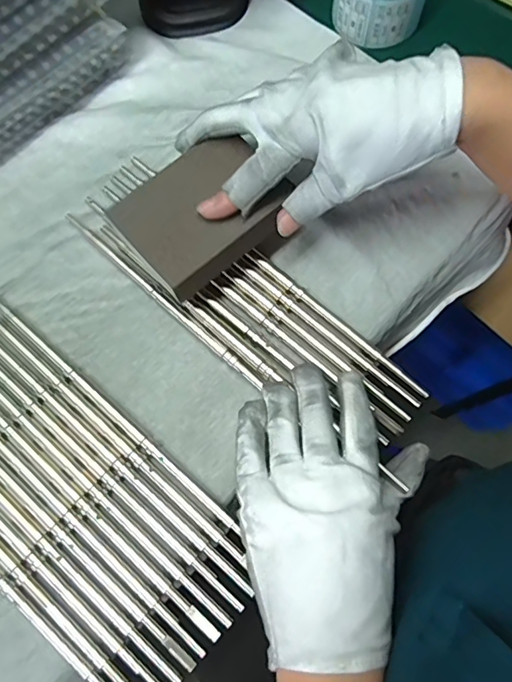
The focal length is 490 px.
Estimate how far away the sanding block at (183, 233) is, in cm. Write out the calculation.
Edges: (159, 276), (287, 180)
Actual size: about 9.6 cm
Apparent size = sqrt((287 - 159)^2 + (276 - 180)^2) = 160 px
Distance from the camera = focal length * actual size / apparent size = 490 * 9.6 / 160 = 29.4 cm
